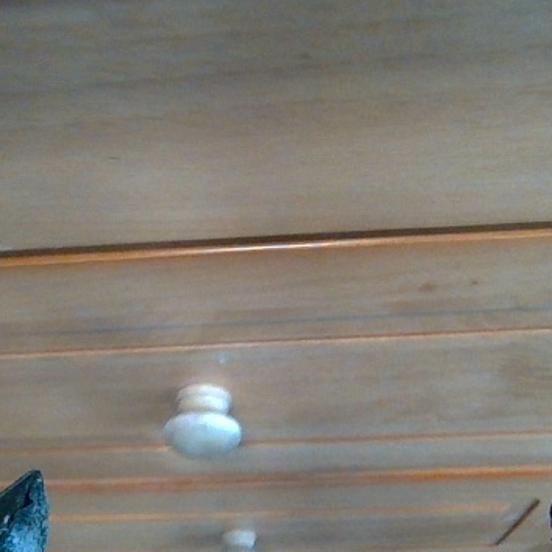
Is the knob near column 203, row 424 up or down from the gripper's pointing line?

Down.

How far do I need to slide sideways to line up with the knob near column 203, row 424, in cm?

1.8cm left.

